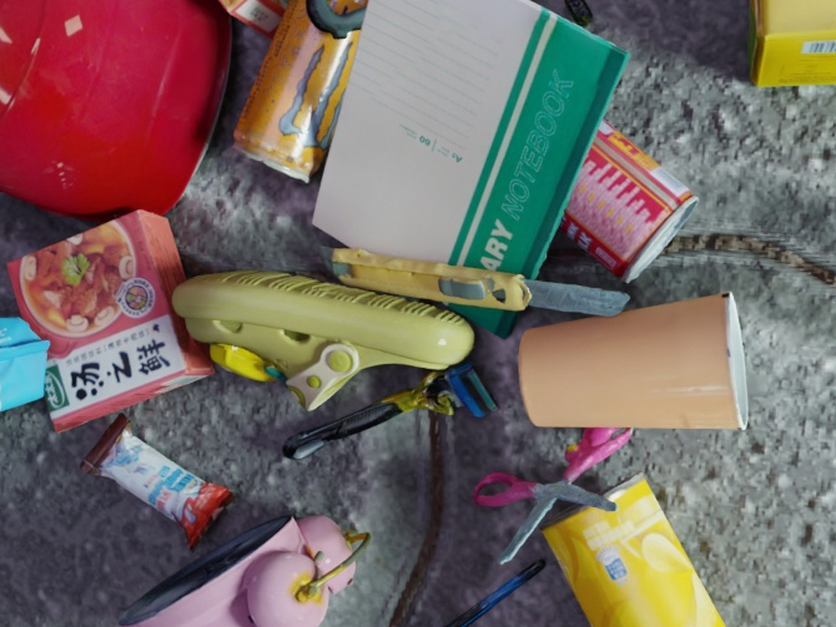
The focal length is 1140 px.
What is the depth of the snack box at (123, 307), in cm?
75.7
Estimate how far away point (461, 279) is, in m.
0.681
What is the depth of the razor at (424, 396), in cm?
72.1
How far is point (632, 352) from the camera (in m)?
0.624
